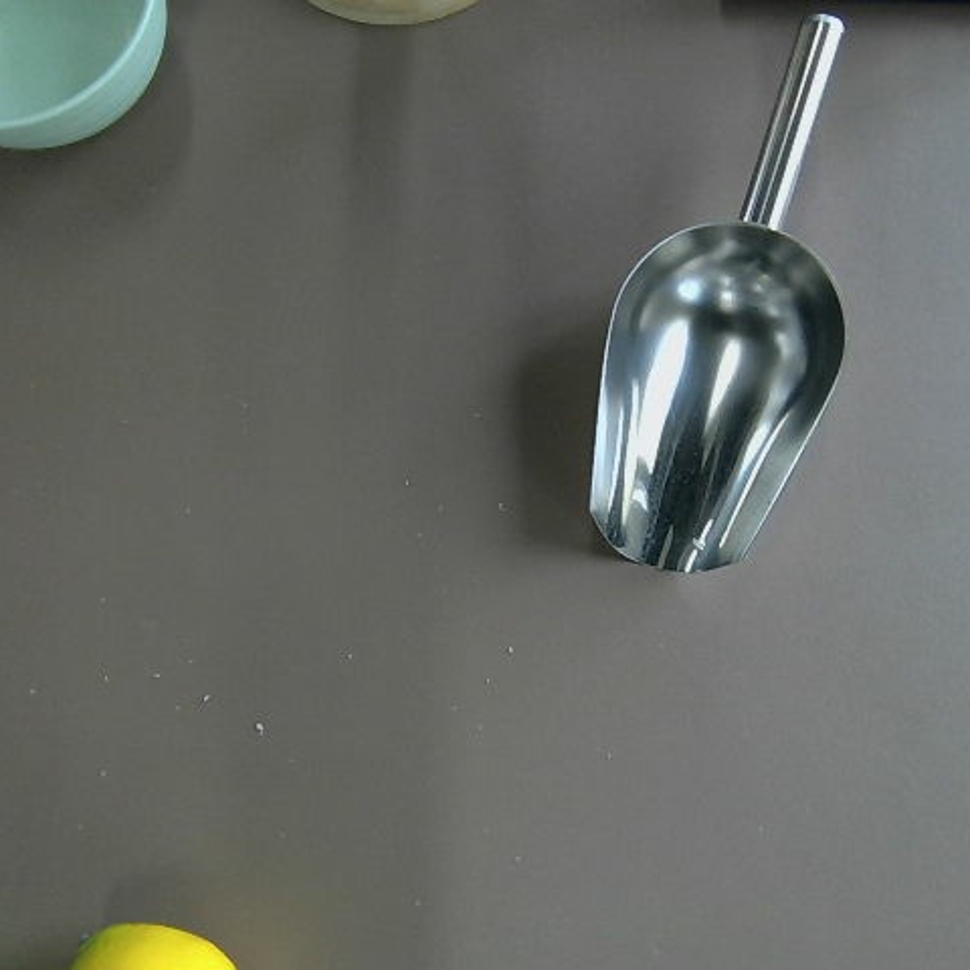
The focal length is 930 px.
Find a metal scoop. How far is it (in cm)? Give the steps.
Pixel: (726, 334)
Endpoints: (632, 271), (841, 309)
Span in the image = √((841 − 632)² + (309 − 271)²) = 212 px
True span ≈ 8.6 cm
Depth = focal length × true span / span in the image = 930 × 8.6 / 212 = 37.7 cm
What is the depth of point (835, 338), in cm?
38.1
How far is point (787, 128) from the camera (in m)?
0.385
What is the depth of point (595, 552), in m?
0.413
